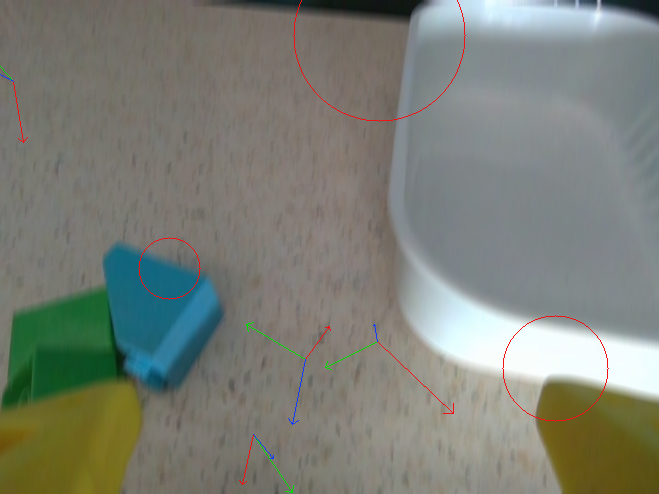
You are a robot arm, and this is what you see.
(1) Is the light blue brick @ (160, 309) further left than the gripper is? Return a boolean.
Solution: True
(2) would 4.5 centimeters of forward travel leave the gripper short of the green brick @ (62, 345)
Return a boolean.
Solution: True
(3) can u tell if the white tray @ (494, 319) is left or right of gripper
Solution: Right.
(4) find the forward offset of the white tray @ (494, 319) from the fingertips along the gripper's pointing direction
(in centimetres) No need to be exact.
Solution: 4 centimeters.
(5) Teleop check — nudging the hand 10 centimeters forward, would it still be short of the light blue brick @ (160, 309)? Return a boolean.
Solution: False
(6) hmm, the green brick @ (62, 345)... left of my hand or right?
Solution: Left.
